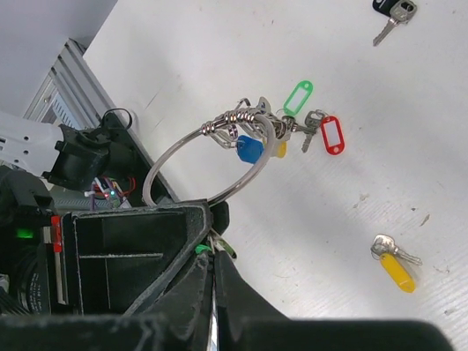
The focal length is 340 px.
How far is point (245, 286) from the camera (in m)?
0.100
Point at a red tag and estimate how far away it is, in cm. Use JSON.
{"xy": [331, 130], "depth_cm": 41.8}
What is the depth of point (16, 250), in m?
0.261
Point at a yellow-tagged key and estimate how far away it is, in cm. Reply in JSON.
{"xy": [394, 268], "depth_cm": 37.4}
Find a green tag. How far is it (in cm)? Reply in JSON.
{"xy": [296, 101], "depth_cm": 44.3}
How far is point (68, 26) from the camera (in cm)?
66.9
